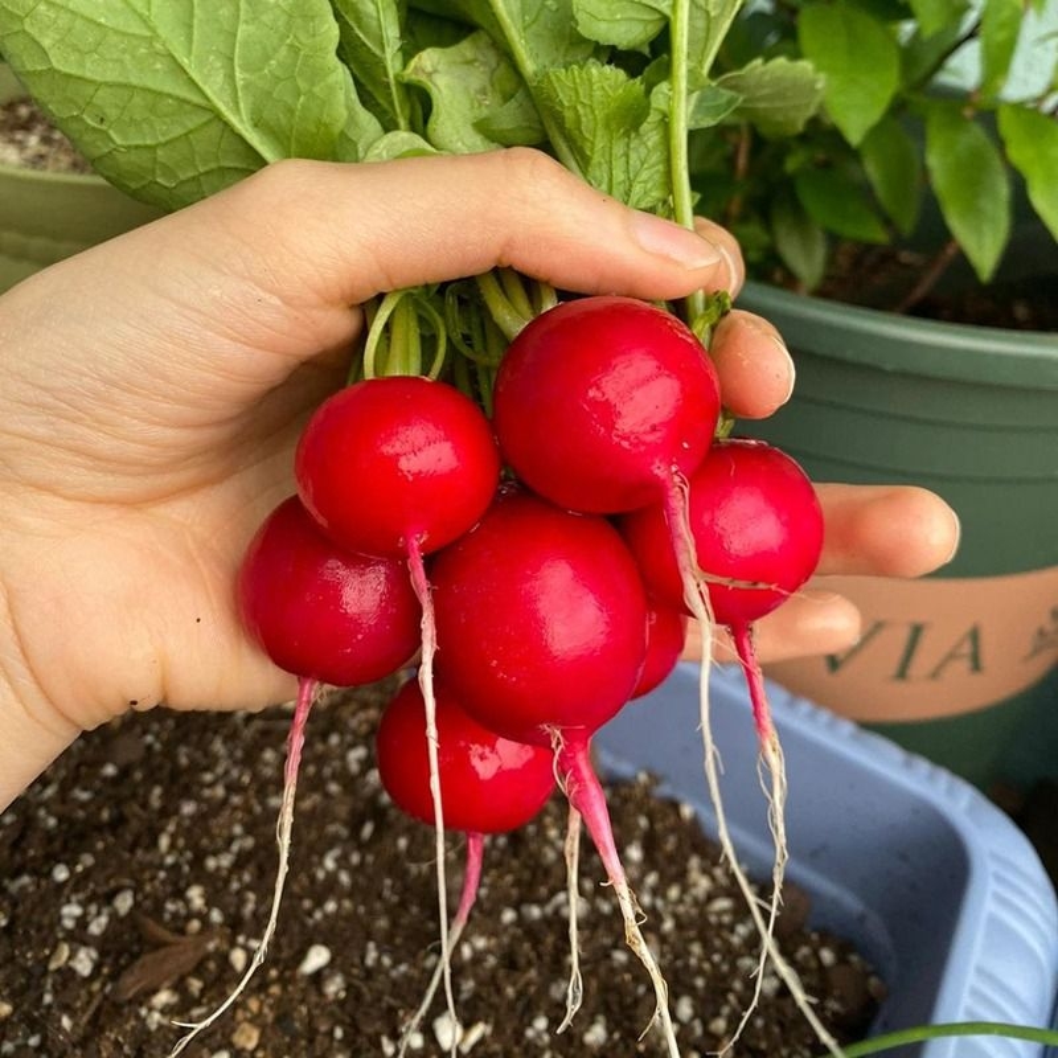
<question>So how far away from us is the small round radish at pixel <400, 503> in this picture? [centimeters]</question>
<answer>about 24 cm</answer>
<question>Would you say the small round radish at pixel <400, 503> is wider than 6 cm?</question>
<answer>no</answer>
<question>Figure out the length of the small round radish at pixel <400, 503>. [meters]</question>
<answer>about 0.09 m</answer>
